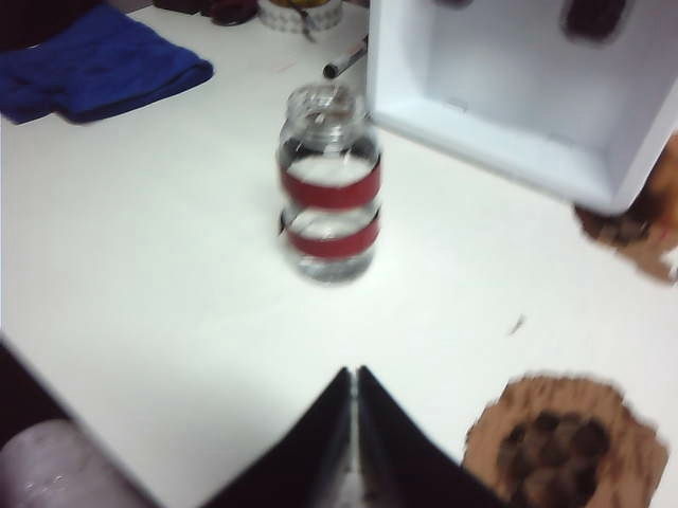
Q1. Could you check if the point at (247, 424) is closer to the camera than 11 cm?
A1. no

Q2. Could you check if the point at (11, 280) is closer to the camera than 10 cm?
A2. no

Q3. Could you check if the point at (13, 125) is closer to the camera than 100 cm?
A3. yes

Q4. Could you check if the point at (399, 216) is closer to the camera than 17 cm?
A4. no

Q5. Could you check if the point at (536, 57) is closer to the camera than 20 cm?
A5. no

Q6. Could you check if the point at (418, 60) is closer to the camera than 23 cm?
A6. no

